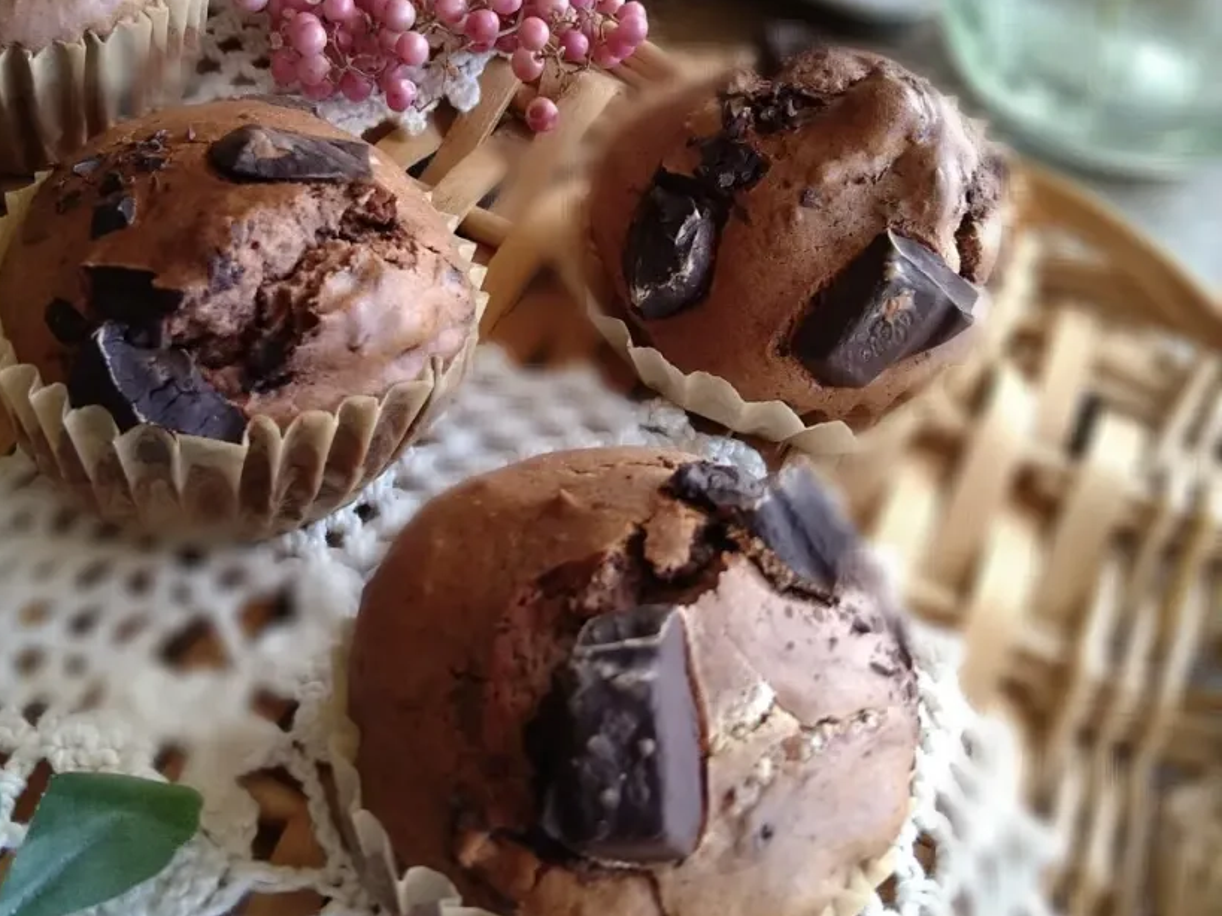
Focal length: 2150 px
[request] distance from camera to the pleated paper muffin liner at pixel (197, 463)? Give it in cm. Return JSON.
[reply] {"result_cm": 28.8}
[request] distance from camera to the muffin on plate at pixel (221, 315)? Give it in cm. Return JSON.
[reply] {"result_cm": 28.7}
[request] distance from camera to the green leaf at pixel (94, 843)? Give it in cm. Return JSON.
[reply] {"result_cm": 23.7}
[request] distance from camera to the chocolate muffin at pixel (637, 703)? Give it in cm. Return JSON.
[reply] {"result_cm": 24.5}
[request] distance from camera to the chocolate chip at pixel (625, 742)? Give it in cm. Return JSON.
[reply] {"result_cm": 24.3}
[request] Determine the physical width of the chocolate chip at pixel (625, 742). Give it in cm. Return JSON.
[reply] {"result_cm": 1.8}
